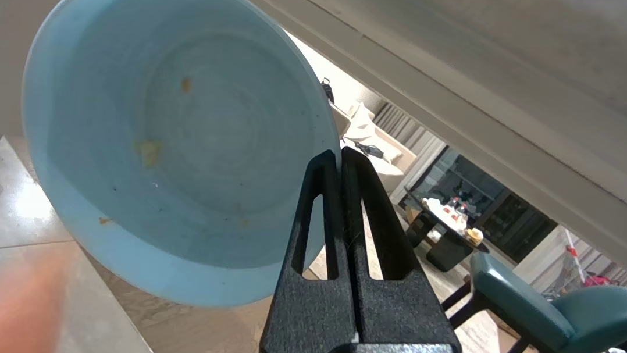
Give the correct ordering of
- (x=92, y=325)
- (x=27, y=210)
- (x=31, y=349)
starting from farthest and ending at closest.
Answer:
(x=27, y=210)
(x=92, y=325)
(x=31, y=349)

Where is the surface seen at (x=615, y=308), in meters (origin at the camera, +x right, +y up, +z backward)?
(0.914, -0.399, -1.134)

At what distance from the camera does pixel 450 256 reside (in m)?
3.05

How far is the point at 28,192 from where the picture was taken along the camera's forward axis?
116.1 cm

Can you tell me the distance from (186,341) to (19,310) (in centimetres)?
43.8

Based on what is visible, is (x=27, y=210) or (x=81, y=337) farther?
(x=27, y=210)

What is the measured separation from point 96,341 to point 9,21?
2.697ft

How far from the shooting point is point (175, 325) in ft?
3.71

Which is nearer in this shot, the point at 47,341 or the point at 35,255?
the point at 47,341

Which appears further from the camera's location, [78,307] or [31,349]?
[78,307]

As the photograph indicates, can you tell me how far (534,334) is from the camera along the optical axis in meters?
1.10

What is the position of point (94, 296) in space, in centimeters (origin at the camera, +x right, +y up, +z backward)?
(-59.3, -32.6, -100.6)

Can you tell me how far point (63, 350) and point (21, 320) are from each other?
0.12 m

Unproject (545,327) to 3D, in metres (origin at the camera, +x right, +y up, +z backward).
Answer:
(0.680, -0.443, -1.099)

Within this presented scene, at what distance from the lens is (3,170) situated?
46.19 inches

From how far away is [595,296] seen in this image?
1243 mm

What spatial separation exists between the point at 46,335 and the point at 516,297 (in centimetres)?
123.4

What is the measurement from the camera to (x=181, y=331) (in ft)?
3.69

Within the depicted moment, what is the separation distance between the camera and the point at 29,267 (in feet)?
3.12

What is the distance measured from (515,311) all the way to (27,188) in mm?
1550

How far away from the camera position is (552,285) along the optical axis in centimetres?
378.7

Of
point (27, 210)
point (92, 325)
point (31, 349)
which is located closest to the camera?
point (31, 349)

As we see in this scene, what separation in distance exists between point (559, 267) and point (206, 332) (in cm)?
390.2
